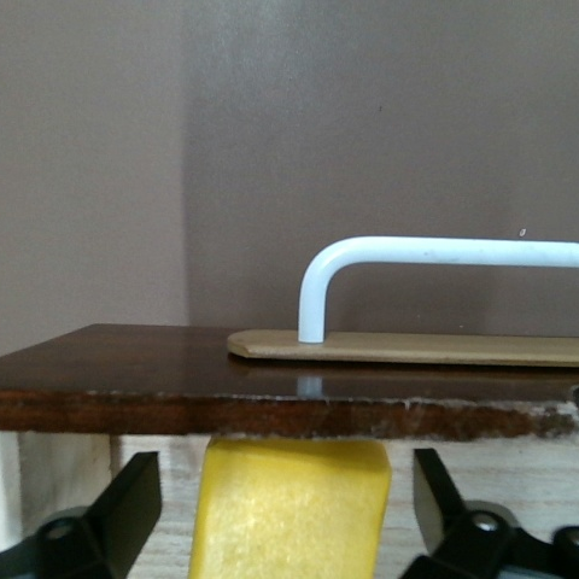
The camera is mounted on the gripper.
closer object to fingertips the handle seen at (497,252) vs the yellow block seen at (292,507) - The yellow block
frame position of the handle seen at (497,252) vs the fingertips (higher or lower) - Higher
